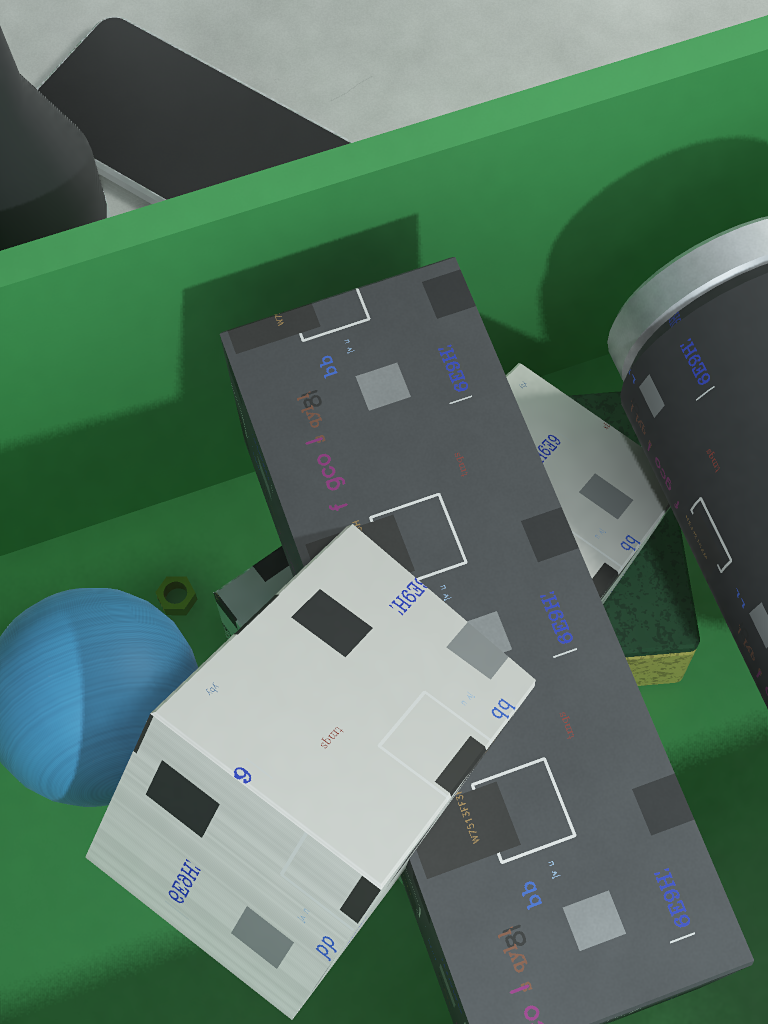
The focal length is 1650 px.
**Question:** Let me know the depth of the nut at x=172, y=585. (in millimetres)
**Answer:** 608 millimetres

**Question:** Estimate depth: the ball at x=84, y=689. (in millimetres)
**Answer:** 424 millimetres

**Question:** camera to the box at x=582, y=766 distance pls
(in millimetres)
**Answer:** 426 millimetres

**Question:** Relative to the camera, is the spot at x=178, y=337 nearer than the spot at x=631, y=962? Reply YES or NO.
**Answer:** NO

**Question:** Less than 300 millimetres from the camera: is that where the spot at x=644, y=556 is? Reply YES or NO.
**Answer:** NO

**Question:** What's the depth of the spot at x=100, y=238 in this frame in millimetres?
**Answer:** 476 millimetres

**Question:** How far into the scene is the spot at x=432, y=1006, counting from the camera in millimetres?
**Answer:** 549 millimetres

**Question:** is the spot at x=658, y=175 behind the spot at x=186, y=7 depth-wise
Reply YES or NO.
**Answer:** NO

